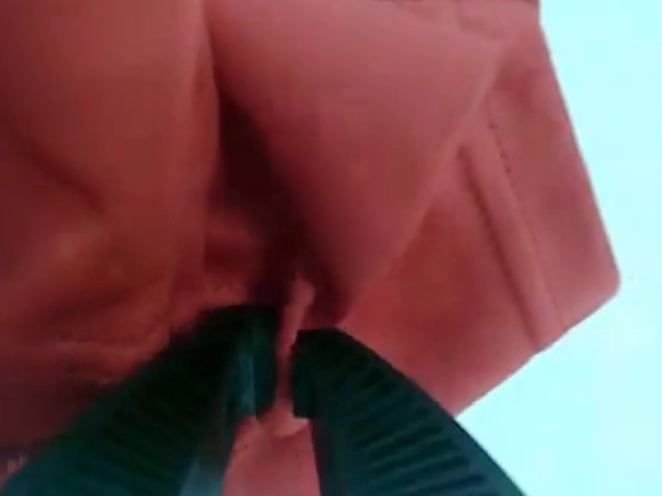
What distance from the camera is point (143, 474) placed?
0.087 meters

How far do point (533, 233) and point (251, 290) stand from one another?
5.1cm

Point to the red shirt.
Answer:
(39, 96)

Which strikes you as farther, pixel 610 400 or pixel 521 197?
pixel 610 400

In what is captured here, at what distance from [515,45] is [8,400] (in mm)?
104

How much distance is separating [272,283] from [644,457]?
0.301ft

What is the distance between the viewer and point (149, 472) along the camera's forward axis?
0.286 feet

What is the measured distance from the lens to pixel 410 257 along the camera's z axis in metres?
0.115

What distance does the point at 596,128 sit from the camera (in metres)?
0.120

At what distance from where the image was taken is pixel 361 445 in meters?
0.096

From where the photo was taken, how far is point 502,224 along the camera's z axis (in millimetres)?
109

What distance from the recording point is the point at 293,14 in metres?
0.093

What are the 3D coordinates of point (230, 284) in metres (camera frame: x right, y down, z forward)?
(-0.019, 0.007, 0.125)

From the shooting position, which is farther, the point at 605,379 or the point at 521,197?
the point at 605,379

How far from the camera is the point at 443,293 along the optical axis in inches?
4.62

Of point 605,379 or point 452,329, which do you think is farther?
point 605,379

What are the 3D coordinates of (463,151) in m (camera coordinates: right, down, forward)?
(0.020, -0.015, 0.104)

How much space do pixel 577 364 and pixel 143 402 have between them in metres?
0.088
